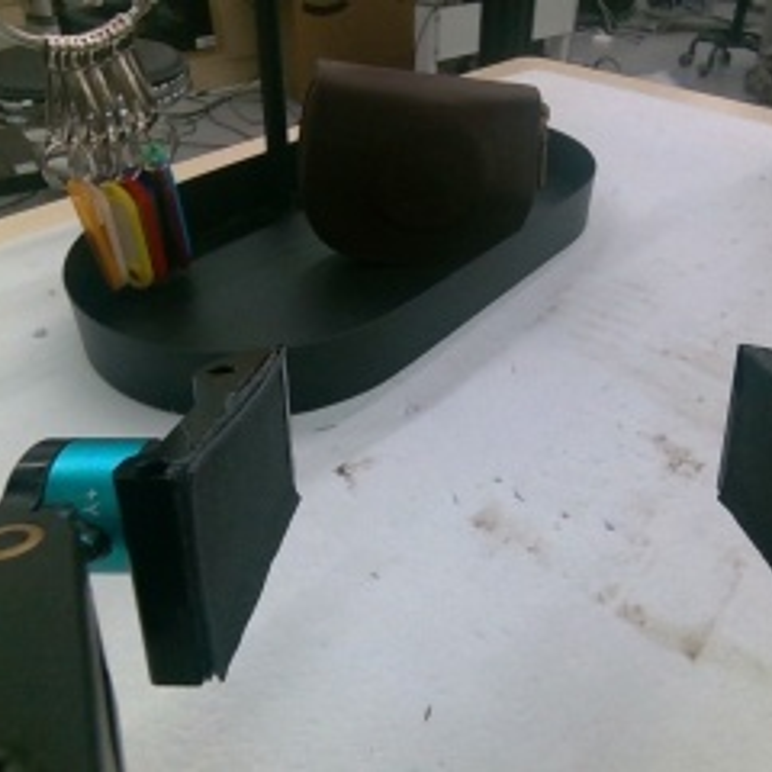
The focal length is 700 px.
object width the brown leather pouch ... 11 centimeters
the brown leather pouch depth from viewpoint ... 30 centimeters
